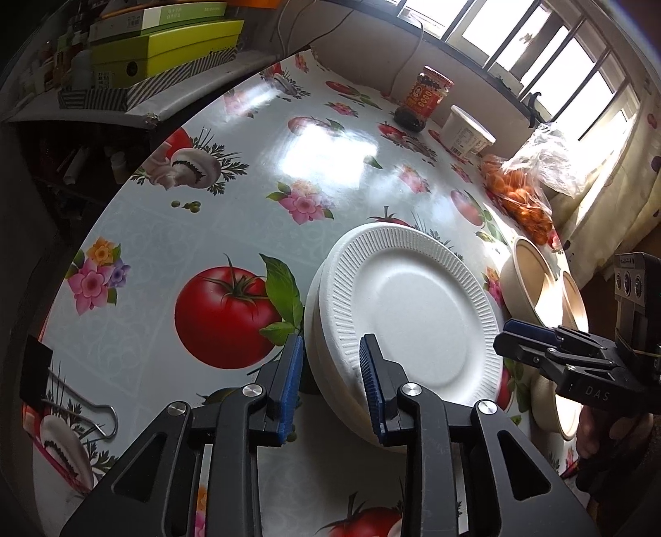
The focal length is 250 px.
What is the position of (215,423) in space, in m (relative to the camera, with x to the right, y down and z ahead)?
(-0.034, 0.044, 0.062)

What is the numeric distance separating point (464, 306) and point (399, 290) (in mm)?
72

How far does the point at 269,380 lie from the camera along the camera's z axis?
3.32 inches

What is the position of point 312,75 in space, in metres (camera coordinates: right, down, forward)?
(-0.033, -0.414, 0.399)

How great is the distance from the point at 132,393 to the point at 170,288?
2.85 inches

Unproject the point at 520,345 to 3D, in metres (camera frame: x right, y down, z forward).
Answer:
(0.141, 0.050, 0.143)

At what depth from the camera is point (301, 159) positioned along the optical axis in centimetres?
24.4

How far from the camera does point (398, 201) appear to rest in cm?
26.7

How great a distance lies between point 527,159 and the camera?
14.10 inches

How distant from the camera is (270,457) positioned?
0.379 feet

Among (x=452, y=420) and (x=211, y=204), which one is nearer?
(x=452, y=420)

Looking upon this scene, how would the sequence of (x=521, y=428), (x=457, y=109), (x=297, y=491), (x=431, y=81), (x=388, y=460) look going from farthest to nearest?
(x=457, y=109)
(x=431, y=81)
(x=521, y=428)
(x=388, y=460)
(x=297, y=491)

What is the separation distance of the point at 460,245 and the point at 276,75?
1.247 feet

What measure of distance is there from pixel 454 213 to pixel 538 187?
1.106ft

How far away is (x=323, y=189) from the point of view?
232mm

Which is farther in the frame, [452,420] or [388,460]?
[388,460]

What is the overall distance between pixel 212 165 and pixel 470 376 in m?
0.277

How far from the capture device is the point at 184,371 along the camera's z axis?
0.122 metres

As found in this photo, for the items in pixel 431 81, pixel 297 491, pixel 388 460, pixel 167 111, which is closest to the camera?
pixel 297 491

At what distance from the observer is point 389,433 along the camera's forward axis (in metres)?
0.063

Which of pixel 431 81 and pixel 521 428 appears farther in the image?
pixel 431 81

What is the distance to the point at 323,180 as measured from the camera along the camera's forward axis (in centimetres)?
23.9

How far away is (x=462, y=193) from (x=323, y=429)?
387mm
